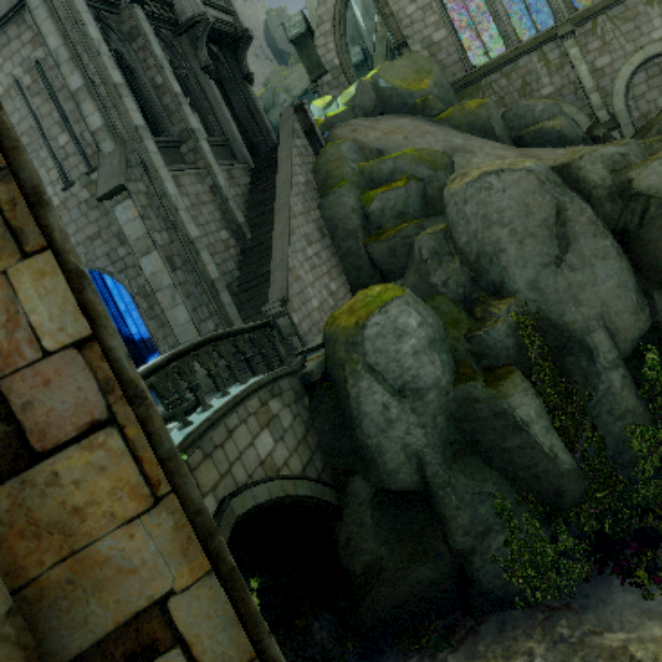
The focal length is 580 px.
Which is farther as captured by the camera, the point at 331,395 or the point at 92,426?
the point at 331,395

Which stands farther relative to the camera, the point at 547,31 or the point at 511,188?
the point at 547,31

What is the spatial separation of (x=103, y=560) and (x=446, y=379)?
1041 centimetres

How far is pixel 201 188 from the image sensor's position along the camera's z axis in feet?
58.5

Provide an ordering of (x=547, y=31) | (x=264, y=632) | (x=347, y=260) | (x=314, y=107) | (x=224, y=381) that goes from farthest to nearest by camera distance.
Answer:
1. (x=314, y=107)
2. (x=547, y=31)
3. (x=347, y=260)
4. (x=224, y=381)
5. (x=264, y=632)

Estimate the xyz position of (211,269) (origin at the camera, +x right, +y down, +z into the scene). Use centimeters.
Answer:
(-338, -176, 1591)

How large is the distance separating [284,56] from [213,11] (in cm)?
4220

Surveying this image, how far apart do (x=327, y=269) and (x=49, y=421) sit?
52.2 ft

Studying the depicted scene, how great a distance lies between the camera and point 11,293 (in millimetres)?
2645

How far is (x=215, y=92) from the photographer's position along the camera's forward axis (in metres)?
21.0

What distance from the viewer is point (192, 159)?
59.7 ft

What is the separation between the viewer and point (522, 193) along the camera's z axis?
1330cm

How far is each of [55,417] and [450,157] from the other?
19.2 meters

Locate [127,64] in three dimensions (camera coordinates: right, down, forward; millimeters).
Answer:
(-6564, -8603, 17371)

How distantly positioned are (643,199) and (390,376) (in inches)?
270

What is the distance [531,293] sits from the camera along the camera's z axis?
1348 cm

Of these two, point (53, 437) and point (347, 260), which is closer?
point (53, 437)

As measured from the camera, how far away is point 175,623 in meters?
2.95

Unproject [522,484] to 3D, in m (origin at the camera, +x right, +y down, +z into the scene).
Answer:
(3.92, 3.13, 12.78)

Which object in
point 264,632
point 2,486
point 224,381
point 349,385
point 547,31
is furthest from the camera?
point 547,31

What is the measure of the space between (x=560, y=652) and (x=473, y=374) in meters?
5.18

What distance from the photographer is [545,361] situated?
1326cm

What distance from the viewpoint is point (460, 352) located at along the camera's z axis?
13.4 meters
